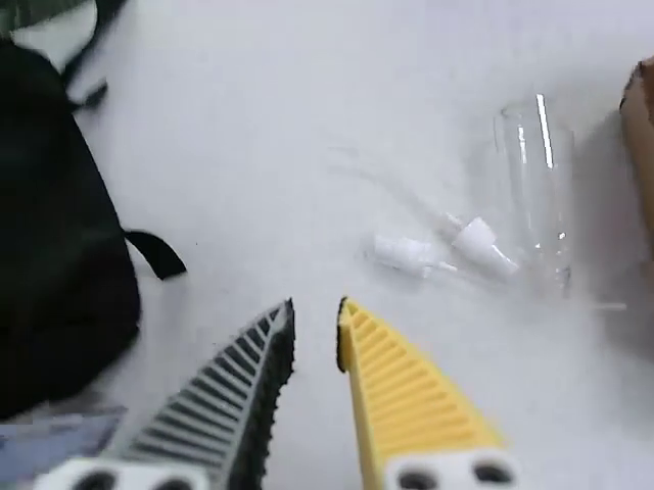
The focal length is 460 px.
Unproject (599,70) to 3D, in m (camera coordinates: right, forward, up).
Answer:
(0.176, 0.300, 0.114)

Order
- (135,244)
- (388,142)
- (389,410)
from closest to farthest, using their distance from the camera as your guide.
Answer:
(389,410) < (388,142) < (135,244)

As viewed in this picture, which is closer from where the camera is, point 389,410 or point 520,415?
point 389,410

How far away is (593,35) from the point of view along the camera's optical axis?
12.05 inches

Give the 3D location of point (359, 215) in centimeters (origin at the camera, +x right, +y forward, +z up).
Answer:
(2.2, 34.0, 2.2)

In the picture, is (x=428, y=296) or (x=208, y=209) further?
(x=208, y=209)

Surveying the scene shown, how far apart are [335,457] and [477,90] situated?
0.892 ft

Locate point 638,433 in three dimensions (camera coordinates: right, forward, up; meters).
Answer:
(0.170, 0.253, -0.104)

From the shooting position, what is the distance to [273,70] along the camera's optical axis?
40.4 cm

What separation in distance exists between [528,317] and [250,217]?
21.8cm

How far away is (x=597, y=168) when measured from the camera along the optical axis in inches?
11.33

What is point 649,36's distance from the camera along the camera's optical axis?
11.49 inches

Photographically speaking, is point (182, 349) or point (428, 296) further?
point (182, 349)

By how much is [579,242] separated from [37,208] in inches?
16.29

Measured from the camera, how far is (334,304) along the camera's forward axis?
0.331m

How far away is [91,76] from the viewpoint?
49.4cm

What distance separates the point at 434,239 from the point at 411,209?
28 millimetres

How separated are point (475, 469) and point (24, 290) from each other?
0.358 m

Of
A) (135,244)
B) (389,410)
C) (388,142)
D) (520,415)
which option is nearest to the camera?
(389,410)

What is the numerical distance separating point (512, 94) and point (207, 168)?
0.250 m

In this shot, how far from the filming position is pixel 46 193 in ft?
1.326

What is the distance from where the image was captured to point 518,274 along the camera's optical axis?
0.957 feet

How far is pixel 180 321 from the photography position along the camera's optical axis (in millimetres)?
375
